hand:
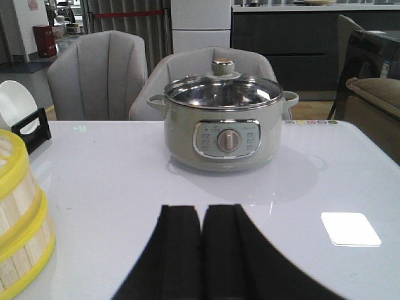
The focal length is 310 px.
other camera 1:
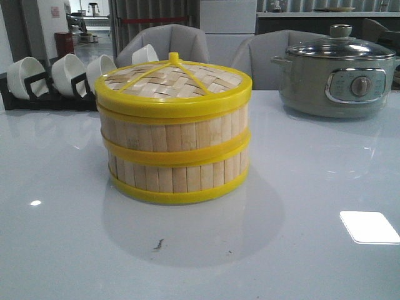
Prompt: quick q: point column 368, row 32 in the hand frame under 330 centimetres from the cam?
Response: yep

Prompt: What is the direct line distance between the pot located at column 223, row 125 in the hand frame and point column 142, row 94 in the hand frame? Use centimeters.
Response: 48.8

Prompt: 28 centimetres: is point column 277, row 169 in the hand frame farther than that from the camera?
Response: yep

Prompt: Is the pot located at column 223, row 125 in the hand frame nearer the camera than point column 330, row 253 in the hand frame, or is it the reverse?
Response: point column 330, row 253 in the hand frame

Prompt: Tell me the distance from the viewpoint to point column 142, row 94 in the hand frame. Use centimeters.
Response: 95.3

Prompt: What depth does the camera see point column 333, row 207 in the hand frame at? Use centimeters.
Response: 51.6

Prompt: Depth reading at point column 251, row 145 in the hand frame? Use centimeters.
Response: 55.6

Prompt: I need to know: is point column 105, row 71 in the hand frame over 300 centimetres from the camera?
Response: nope

